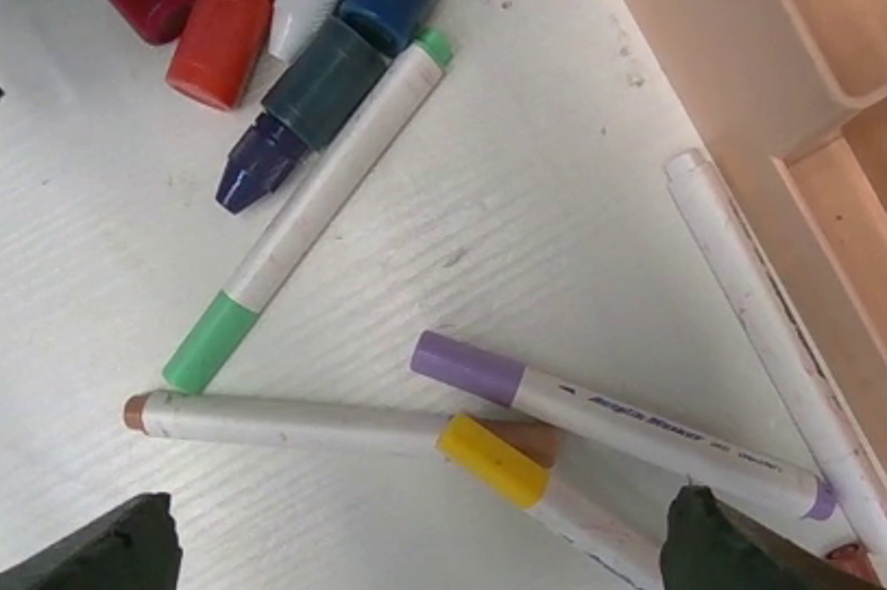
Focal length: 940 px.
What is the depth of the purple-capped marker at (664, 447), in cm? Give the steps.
Real size ≈ 12.2 cm
Edge pixels: (414, 352), (833, 511)
Size in pixels = √((833 − 414)² + (511 − 352)²) = 448 px
Depth = focal length × real size ÷ size in pixels = 940 × 12.2 ÷ 448 = 25.6 cm
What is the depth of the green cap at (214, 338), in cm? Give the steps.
Real size ≈ 2.9 cm
Edge pixels: (178, 388), (239, 306)
Size in pixels = √((239 − 178)² + (388 − 306)²) = 102 px
Depth = focal length × real size ÷ size in pixels = 940 × 2.9 ÷ 102 = 26.7 cm
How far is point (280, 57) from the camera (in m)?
0.26
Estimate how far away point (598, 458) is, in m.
0.27
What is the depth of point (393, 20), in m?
0.25
